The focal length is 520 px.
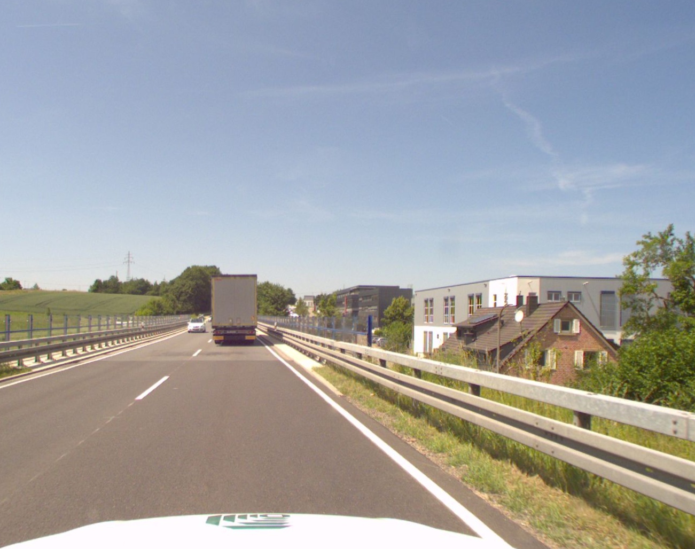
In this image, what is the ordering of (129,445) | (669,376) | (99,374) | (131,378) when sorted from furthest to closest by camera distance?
(669,376), (99,374), (131,378), (129,445)

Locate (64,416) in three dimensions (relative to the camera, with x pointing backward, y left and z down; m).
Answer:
(-7.49, 4.60, 2.25)

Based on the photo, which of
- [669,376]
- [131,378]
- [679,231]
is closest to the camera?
[131,378]

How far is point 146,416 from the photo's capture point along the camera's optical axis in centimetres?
760

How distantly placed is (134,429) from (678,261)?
20.1 m

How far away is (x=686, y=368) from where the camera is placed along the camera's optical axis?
18.3 meters

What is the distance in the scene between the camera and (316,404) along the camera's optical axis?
9318 millimetres

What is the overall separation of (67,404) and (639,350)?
18.3 meters

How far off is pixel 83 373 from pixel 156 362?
3.71 meters

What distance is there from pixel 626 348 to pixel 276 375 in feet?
45.8

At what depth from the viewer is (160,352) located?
2259 centimetres

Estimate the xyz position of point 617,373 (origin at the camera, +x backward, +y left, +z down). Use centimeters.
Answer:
(-2124, -944, 368)

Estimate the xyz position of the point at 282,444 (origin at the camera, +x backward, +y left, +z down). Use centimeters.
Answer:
(-622, 85, 207)

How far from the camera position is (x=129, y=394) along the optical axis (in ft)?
32.3

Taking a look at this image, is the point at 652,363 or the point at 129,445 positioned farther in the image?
the point at 652,363

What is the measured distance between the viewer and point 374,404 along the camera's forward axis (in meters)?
9.34

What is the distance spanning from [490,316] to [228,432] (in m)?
46.2

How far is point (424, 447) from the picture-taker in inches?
250

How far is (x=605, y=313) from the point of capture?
86092 millimetres

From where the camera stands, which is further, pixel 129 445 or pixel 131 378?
pixel 131 378

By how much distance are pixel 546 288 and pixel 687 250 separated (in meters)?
64.5

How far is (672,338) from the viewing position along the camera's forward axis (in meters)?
19.2

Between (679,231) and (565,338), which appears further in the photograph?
(565,338)
